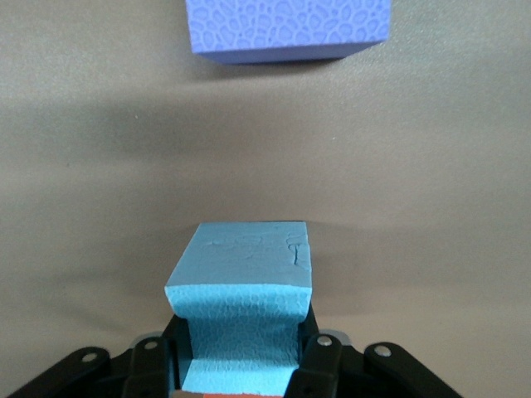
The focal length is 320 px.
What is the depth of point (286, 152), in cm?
16.5
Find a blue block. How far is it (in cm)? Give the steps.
Pixel: (238, 283)
Opposite edges: (174, 310), (308, 308)
Apparent size = sqrt((308 - 174)^2 + (310 - 308)^2) = 134 px
Real size: about 5.5 cm
Distance from the camera = focal length * real size / apparent size = 320 * 5.5 / 134 = 13.1 cm
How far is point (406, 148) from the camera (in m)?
0.16
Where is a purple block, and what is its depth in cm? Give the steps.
Pixel: (231, 31)
Opposite edges: (190, 31), (388, 31)
Apparent size = 388 - 190 = 198 px
Real size: about 5.5 cm
Distance from the camera = focal length * real size / apparent size = 320 * 5.5 / 198 = 8.9 cm
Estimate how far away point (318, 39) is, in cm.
8.9
